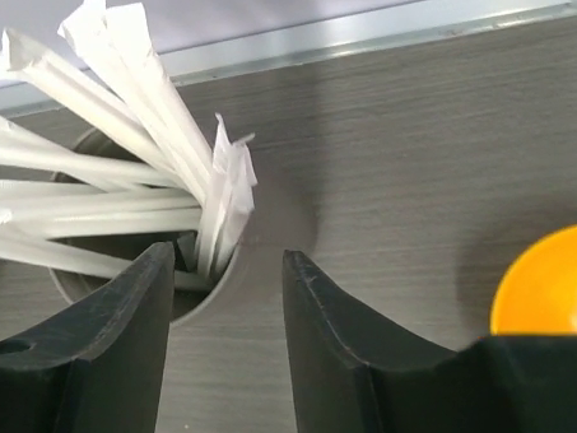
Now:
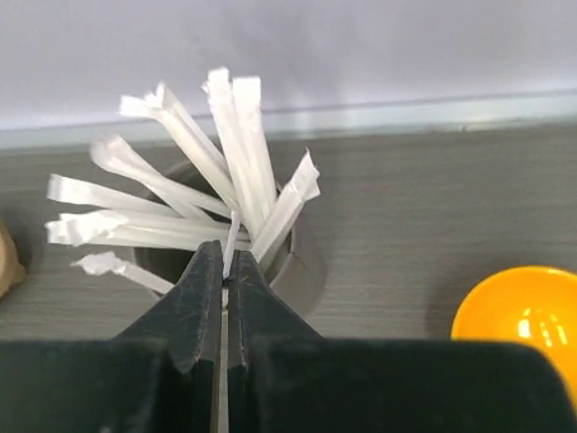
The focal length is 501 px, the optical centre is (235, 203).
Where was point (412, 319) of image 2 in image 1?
[439, 285]
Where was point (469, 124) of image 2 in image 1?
[501, 19]
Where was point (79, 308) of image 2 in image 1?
[53, 300]
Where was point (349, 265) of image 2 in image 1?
[355, 225]
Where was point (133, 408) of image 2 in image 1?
on the gripper
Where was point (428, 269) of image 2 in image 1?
[456, 222]
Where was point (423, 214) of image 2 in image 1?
[445, 151]
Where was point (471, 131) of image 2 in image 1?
[505, 30]
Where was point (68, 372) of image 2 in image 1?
on the gripper
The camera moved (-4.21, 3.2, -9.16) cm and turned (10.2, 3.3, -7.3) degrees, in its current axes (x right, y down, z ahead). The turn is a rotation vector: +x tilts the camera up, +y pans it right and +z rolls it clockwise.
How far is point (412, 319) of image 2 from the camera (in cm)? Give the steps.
Same point in image 1: (439, 285)
Lens distortion: small
Without the rotation = (439, 285) rotated by (-10.2, -3.3, 7.3) degrees = (397, 402)
Shift in y = 402 − 319 = 83 px
Pixels from centre = 402 − 203 = 199 px
Depth = (focal length × move down − pixels from centre × move ahead) ÷ shift = (501 × 3.2 − 199 × (-9.16)) ÷ 83 = (1603.2 − (-1822.84)) ÷ 83 = 3426.04 ÷ 83 = 41.3 cm
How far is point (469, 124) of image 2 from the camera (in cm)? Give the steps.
Same point in image 1: (501, 19)
Lens distortion: small
Without the rotation = (501, 19) rotated by (-10.2, -3.3, 7.3) degrees = (469, 149)
Shift in y = 149 − 124 = 25 px
Pixels from centre = 149 − 203 = -54 px
Depth = (focal length × move down − pixels from centre × move ahead) ÷ shift = (501 × 3.2 − (-54) × (-9.16)) ÷ 25 = (1603.2 − 494.64) ÷ 25 = 1108.56 ÷ 25 = 44.3 cm
